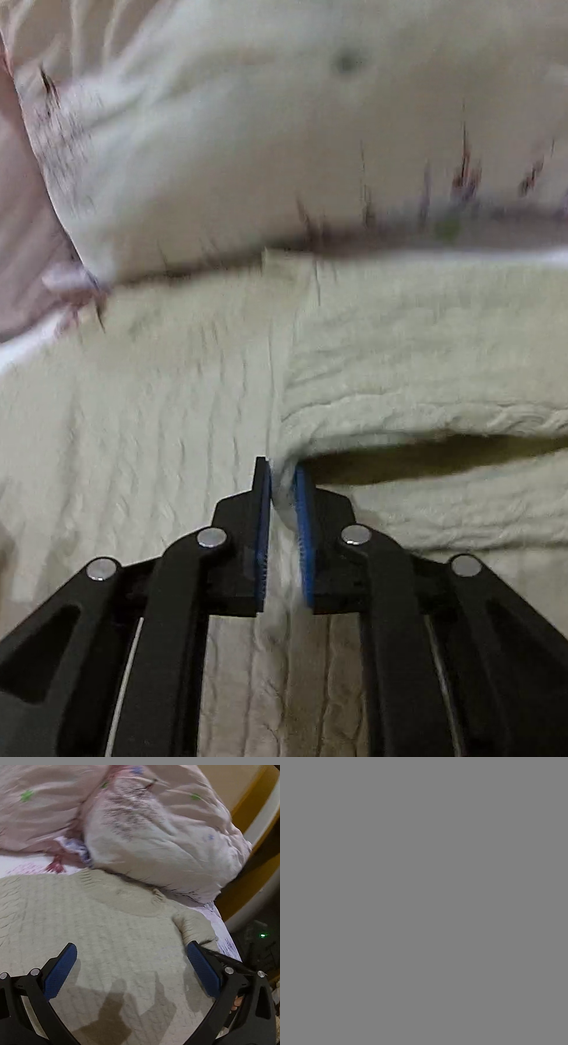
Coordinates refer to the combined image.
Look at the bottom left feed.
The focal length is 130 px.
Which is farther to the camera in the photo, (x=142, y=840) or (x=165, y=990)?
(x=142, y=840)

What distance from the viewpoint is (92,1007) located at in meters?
0.101

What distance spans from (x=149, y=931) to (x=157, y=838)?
17.9cm

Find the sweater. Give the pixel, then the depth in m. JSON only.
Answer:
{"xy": [81, 920], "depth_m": 0.168}

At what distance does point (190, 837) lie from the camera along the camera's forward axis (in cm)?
24.9

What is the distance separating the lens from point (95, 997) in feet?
0.368

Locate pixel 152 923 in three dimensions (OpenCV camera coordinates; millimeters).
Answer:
(24, 37, 255)

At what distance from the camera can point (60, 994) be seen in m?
0.092

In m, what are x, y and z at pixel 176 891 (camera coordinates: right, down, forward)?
(0.109, -0.041, 0.382)

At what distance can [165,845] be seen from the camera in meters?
0.244

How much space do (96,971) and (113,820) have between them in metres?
0.239

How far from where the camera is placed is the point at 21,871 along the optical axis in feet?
0.509

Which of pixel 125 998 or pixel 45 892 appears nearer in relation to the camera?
pixel 125 998

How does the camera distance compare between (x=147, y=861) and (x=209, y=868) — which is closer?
(x=147, y=861)

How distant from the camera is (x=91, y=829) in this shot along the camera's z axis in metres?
0.211

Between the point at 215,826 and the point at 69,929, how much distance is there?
382 millimetres

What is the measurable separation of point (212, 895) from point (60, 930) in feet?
1.639

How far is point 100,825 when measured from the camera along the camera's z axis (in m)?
0.204
